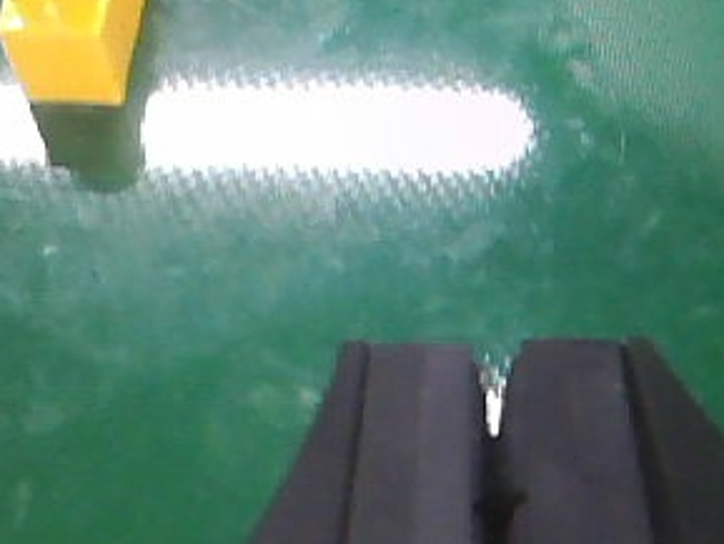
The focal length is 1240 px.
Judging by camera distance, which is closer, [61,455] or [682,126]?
[61,455]

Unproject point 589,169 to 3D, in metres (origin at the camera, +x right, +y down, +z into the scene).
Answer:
(0.072, -0.032, 0.391)

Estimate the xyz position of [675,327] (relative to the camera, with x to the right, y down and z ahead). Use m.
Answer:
(0.092, 0.017, 0.365)

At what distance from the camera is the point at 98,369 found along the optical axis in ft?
1.192

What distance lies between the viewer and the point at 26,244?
0.382 m

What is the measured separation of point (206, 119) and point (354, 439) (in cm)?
31.1

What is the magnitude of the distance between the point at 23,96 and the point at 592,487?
34.3 centimetres

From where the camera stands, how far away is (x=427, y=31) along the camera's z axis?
41.6 cm

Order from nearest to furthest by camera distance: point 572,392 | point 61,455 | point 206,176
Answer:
1. point 572,392
2. point 61,455
3. point 206,176

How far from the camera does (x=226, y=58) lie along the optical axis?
0.412 m

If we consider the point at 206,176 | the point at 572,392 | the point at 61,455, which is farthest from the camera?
the point at 206,176

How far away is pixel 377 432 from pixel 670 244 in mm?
293

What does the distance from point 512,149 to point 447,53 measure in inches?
1.70

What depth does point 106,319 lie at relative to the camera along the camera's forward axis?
14.57 inches

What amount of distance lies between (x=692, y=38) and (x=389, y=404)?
0.343 m

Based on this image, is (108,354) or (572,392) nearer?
(572,392)

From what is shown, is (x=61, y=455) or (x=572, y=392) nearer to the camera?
(x=572, y=392)

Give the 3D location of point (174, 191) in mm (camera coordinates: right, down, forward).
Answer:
(-57, -25, 389)

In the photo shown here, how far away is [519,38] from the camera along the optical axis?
0.415m

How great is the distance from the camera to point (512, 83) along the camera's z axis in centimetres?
40.6

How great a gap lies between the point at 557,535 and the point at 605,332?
28.1 cm

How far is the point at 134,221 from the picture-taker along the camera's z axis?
0.384 metres

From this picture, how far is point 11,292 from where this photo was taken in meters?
0.375
